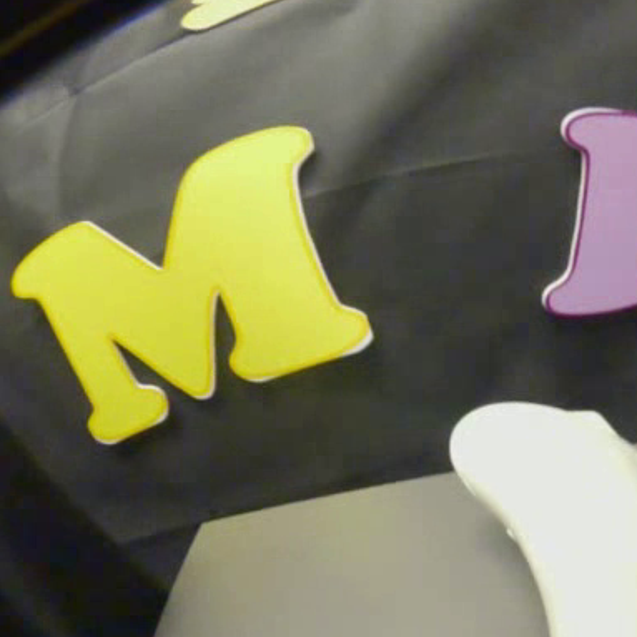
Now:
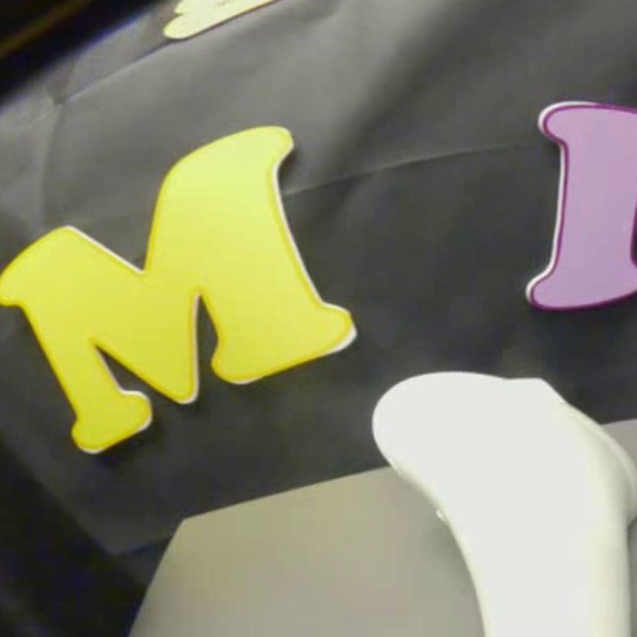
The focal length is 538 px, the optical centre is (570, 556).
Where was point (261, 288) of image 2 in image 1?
[280, 288]
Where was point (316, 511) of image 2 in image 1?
[336, 521]
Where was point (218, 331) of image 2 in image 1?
[236, 329]
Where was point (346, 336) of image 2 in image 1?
[364, 338]
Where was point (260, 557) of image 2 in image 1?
[281, 566]
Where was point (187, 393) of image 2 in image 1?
[203, 389]
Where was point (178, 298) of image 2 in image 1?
[197, 295]
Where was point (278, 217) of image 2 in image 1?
[298, 217]
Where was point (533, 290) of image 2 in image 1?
[548, 296]
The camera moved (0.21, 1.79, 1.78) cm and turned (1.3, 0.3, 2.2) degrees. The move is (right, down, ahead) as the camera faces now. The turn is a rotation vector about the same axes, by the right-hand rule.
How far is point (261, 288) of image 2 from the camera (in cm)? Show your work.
Same point in image 1: (280, 288)
Lens distortion: too large to triangulate
Depth by eye ≈ 39.8 cm
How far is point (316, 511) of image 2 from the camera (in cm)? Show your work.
Same point in image 1: (336, 521)
Lens distortion: too large to triangulate
Depth by eye ≈ 28.0 cm
